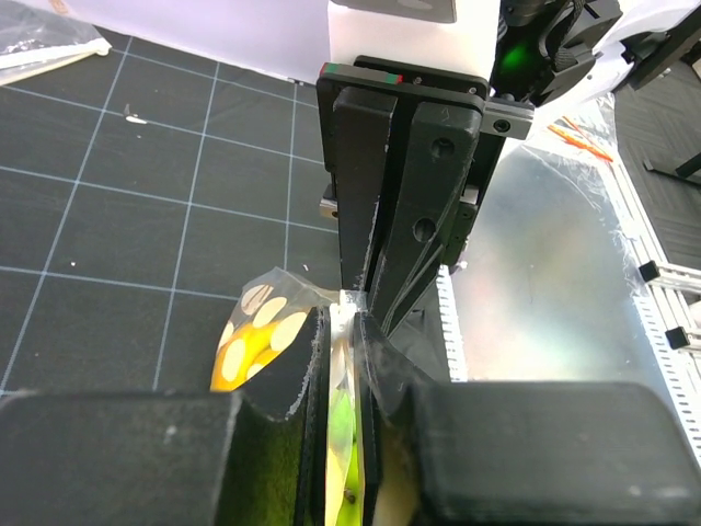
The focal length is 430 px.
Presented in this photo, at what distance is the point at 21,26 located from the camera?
18.06 inches

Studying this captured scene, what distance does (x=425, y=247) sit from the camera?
164mm

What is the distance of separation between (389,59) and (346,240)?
6.8 cm

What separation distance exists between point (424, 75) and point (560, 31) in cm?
12.5

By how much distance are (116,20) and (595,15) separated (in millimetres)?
565

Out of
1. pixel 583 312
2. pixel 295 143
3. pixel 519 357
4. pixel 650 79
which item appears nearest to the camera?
pixel 650 79

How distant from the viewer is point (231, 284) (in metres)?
0.44

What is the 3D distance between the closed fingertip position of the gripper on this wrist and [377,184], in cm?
5.0

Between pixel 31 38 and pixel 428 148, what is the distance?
52.9cm

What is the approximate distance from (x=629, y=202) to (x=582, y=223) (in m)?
0.17

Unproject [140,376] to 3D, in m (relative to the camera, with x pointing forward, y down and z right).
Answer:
(0.367, 0.096, -0.181)

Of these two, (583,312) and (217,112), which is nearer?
(217,112)

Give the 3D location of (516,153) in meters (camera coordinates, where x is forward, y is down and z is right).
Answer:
(0.738, -0.192, 0.284)

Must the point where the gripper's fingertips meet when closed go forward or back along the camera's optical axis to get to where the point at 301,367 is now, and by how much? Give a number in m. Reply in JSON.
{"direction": "back", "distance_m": 0.059}

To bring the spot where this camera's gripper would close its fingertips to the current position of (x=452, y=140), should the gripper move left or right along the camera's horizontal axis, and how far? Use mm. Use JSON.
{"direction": "right", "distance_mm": 36}

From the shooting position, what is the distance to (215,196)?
18.92 inches

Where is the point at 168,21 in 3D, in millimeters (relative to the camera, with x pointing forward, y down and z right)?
(574, -329, -247)

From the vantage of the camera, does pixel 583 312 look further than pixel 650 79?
Yes

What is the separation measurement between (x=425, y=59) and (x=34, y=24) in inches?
20.79

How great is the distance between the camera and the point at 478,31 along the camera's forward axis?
13.8cm

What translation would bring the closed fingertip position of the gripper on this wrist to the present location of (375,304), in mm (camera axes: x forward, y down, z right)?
(26, -2, 13)

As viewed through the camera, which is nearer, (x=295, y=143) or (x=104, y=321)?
(x=104, y=321)

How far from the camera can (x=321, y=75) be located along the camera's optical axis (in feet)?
0.50

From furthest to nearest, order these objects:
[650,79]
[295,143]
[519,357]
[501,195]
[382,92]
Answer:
[501,195], [295,143], [519,357], [650,79], [382,92]

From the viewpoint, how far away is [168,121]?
0.51m

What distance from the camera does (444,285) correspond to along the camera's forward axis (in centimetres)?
53.7

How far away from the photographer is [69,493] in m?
0.03
